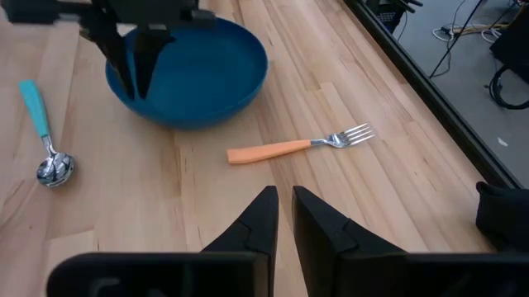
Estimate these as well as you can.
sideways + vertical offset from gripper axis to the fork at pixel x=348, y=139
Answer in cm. 10.7 centimetres right, 5.9 centimetres down
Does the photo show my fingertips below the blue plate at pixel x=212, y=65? yes
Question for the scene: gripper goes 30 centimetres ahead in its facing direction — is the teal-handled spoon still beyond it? no
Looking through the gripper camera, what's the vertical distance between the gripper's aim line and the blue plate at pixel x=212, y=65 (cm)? 3.5 centimetres up
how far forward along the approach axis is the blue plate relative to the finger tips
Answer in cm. 34.4 centimetres
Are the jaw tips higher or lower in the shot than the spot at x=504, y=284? higher
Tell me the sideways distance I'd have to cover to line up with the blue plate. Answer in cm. 9.2 centimetres left
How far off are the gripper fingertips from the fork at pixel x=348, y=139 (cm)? 28.7 centimetres
